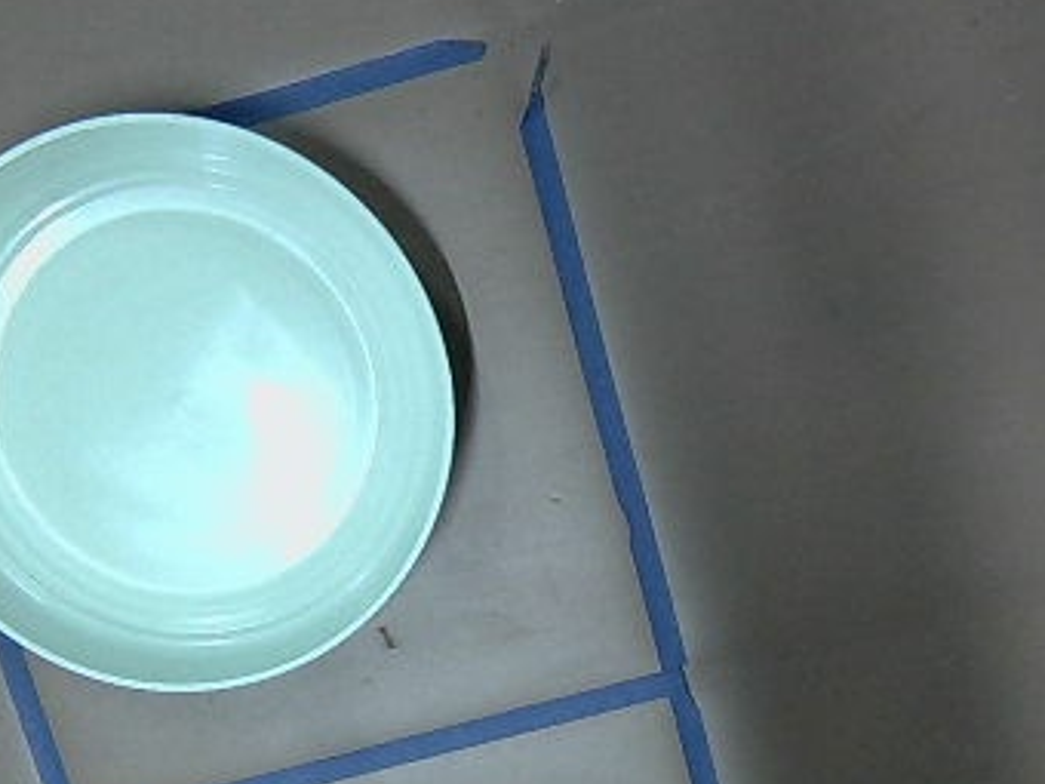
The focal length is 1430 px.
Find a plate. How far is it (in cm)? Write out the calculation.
Location: (167, 370)
Endpoints: (33, 139), (296, 664)
Size in pixels = √((296 - 33)² + (664 - 139)²) = 587 px
Real size ≈ 19.7 cm
Distance from the camera = focal length × real size / size in pixels = 1430 × 19.7 / 587 = 48.0 cm
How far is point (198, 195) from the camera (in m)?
0.487
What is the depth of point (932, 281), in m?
0.502
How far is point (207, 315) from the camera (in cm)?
49.9
